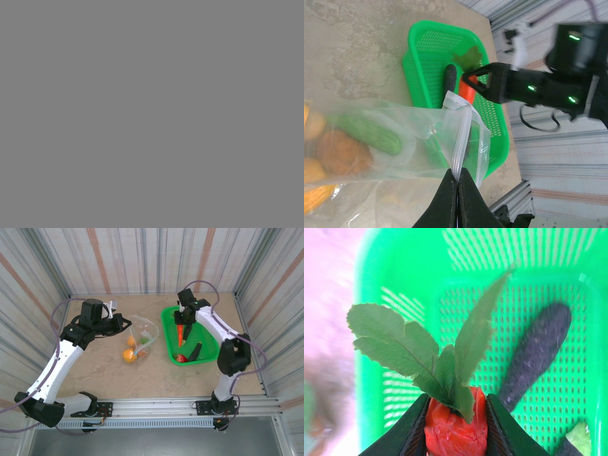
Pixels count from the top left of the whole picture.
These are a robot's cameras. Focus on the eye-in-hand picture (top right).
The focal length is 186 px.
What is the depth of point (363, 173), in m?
0.327
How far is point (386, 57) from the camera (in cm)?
42.0
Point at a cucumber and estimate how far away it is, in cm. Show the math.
Position in the image: (373, 135)
Edges: (363, 142), (373, 122)
Span in the image = √((373 - 363)² + (142 - 122)²) = 22 px
Actual span ≈ 4.0 cm
Depth = focal length × actual span / span in the image = 186 × 4.0 / 22 = 33.8 cm
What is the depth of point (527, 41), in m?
0.763
